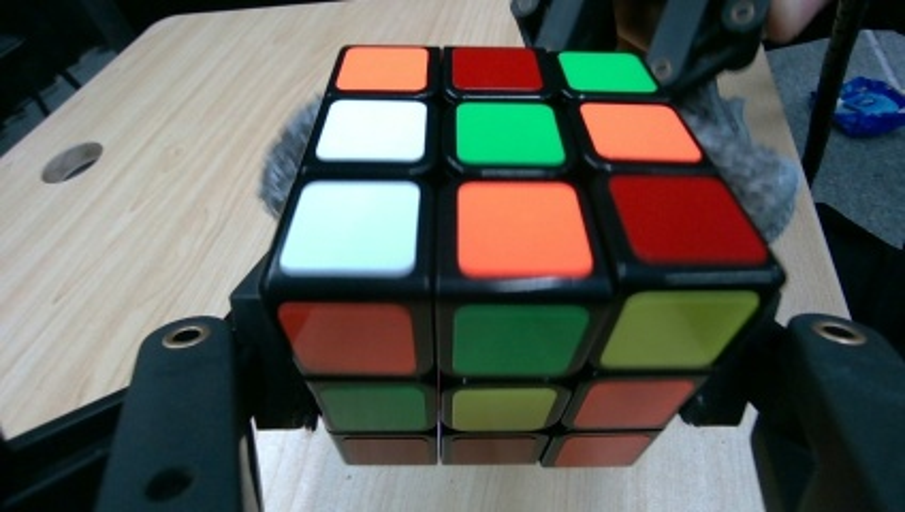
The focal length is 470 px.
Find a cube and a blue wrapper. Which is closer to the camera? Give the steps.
Cube: pixel (513, 212), depth ≈ 6.3 cm
Blue wrapper: pixel (869, 107), depth ≈ 118.7 cm
Comparison: 6.3 < 118.7
Closer: cube
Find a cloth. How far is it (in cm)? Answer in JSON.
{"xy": [748, 176], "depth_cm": 10.5}
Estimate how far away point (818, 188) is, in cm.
110.8
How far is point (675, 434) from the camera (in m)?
0.178
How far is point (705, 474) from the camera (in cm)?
16.8
